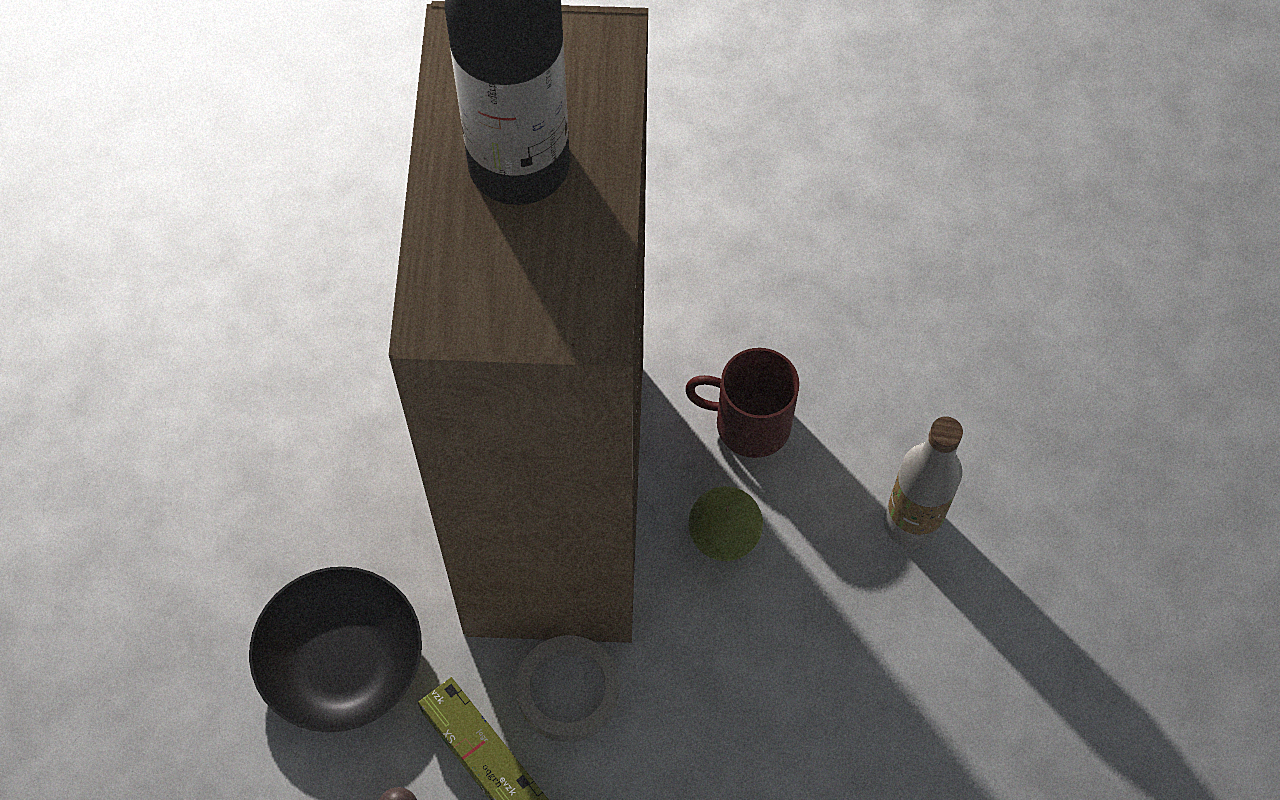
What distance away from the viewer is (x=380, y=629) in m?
1.834

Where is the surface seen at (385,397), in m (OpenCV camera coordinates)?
(-0.276, -0.003, 1.953)

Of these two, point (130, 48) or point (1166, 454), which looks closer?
point (1166, 454)

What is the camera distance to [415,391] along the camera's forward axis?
131.6 cm

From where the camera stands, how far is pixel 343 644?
1.828m

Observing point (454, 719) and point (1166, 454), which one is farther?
point (1166, 454)

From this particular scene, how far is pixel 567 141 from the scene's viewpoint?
130.5cm

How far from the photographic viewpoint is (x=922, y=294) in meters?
2.011

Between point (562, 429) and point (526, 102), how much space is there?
0.273 metres

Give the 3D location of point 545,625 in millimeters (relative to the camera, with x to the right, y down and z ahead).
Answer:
(-94, 225, 1795)

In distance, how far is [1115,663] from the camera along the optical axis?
182.8cm

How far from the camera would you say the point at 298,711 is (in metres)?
1.783

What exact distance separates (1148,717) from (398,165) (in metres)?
1.024

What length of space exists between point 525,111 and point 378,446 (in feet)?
2.550

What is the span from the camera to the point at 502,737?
1.792m

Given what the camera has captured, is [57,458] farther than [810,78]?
No

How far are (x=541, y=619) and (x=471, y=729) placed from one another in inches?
4.97

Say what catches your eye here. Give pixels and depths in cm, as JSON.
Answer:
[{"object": "bowl", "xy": [335, 649], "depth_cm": 182.6}, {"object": "bottle", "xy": [925, 486], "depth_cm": 174.7}]
